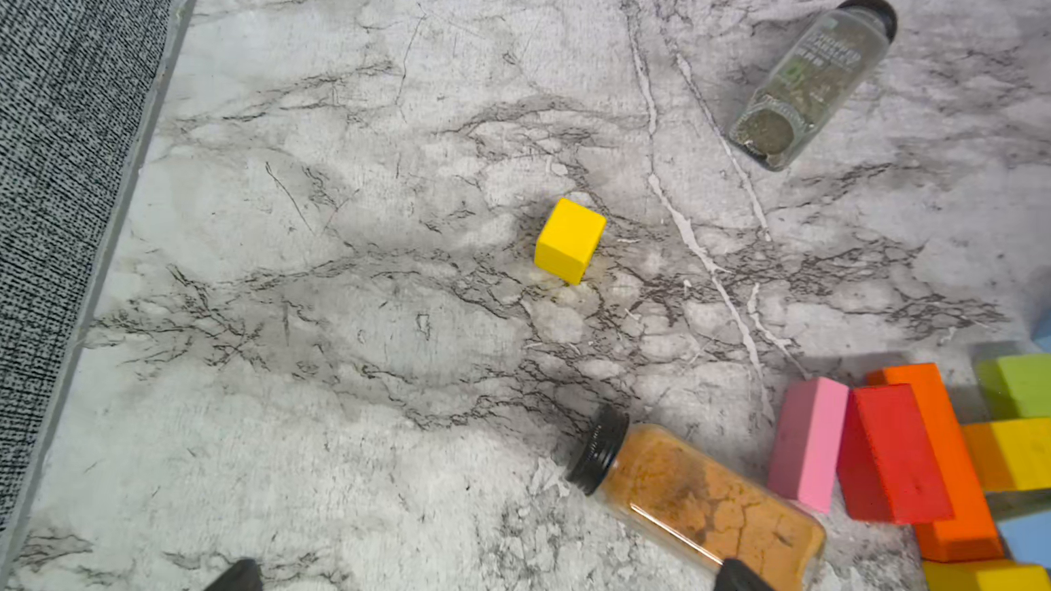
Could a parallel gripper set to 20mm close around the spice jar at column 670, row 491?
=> No.
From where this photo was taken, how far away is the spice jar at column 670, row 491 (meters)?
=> Roughly 0.200m from the viewpoint.
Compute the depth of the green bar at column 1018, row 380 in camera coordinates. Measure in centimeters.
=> Maybe 23.2cm.
